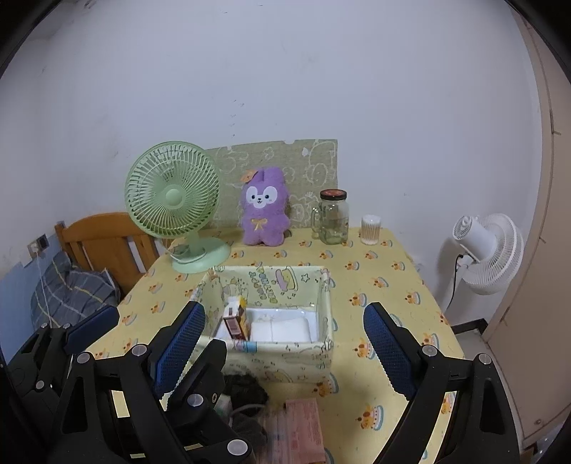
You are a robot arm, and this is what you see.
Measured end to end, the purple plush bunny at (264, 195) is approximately 22.4 centimetres.
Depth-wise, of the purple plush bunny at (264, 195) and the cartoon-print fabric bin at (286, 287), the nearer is the cartoon-print fabric bin.
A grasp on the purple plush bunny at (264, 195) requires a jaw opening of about 12.0 centimetres.
